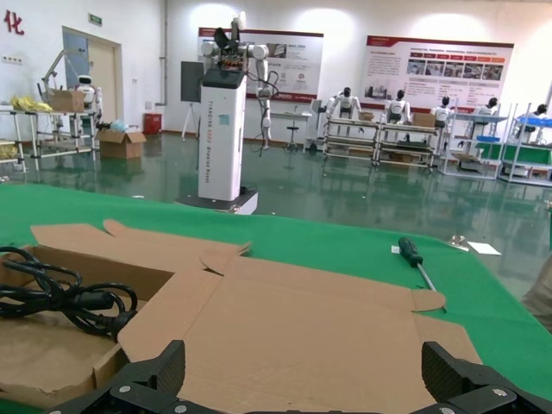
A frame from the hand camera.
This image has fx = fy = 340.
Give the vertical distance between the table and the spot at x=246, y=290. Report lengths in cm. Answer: 5.4cm.
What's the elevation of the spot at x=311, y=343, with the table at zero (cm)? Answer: 4.7cm.
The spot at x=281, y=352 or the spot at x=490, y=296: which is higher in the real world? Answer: The spot at x=281, y=352.
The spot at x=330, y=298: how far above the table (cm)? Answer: 5.4cm.
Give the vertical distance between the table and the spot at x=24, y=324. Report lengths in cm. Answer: 0.0cm.
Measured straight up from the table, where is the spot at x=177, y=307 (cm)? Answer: 6.0cm.
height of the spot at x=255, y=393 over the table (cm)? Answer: 4.3cm.
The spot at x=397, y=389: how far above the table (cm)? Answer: 4.0cm.
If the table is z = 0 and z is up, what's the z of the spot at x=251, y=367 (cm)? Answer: 4.5cm.
